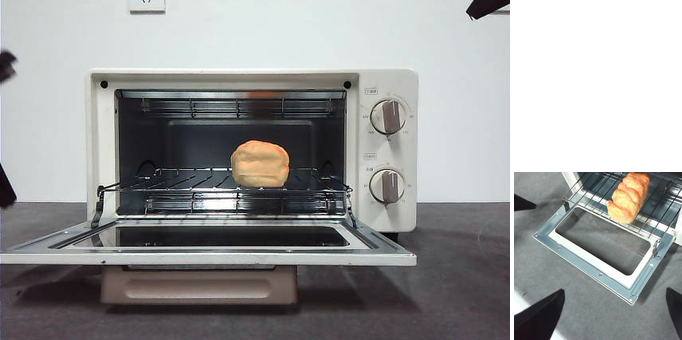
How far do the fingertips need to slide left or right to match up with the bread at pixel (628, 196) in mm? 23 millimetres to the right.
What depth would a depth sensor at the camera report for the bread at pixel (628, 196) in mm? 286 millimetres.
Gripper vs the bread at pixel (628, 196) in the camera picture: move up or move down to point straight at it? Up.
